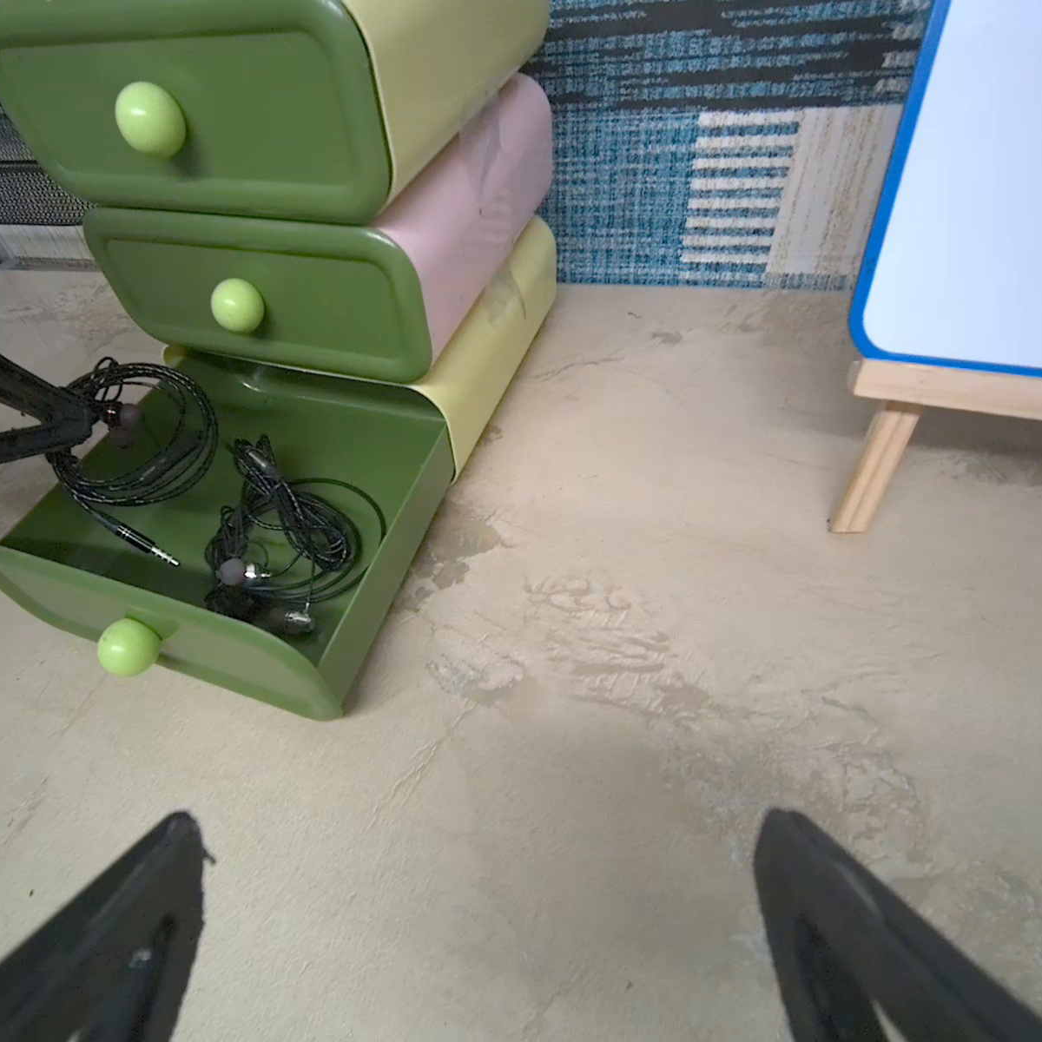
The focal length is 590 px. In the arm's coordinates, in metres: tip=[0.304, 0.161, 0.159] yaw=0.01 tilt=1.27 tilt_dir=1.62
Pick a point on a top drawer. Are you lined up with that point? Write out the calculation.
Top drawer: pixel (206, 106)
Going straight down, the gripper lands at: (531, 1013)
Gap right in the image: about -0.107 m
Gap up in the image: about 0.236 m
Image right, in the arm's axes = (cos(yaw), sin(yaw)) = (cos(0.01), sin(0.01)) = (1.000, 0.010)
Image up, in the arm's axes = (-sin(yaw), cos(yaw)) = (-0.010, 1.000)
Move = gap right * image right + gap up * image up = -0.107 * (1.000, 0.010) + 0.236 * (-0.010, 1.000) = (-0.109, 0.235) m
Target = tip + move = (0.304, 0.161) + (-0.109, 0.235) = (0.195, 0.396) m
Length of the move = sqrt((-0.109)^2 + 0.235^2) = 0.259 m
Lined up (within 0.02 m)? 0.259 >= 0.02, so no
